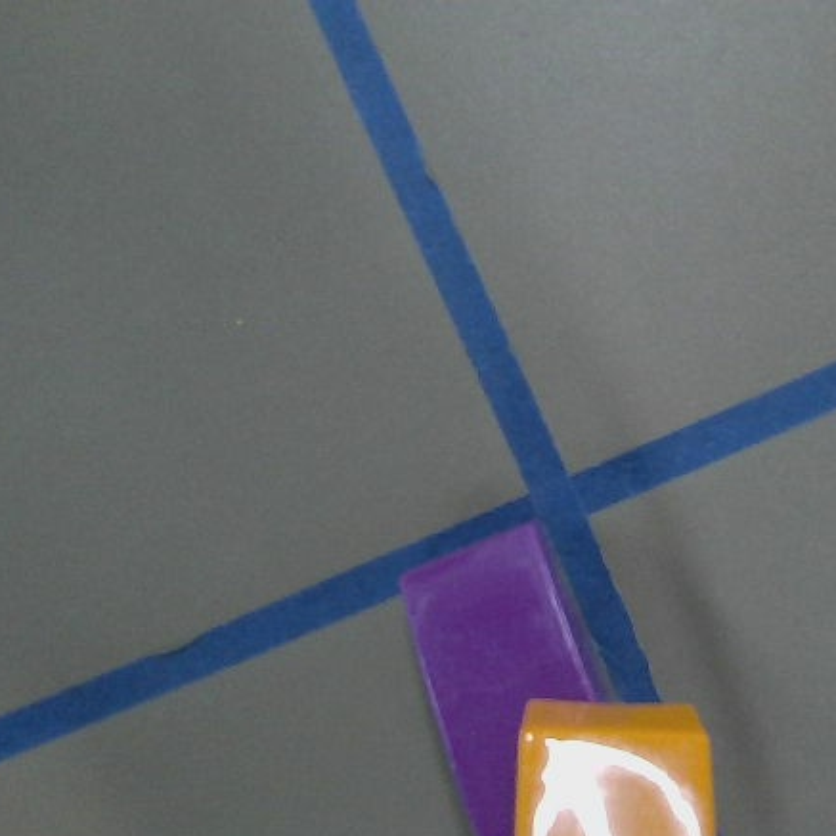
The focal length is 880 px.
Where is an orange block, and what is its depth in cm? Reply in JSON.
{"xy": [616, 827], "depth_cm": 12.9}
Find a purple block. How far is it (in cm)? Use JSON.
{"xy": [502, 641], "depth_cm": 17.3}
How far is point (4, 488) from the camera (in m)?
0.212
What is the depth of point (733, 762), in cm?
20.0
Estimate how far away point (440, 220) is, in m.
0.206
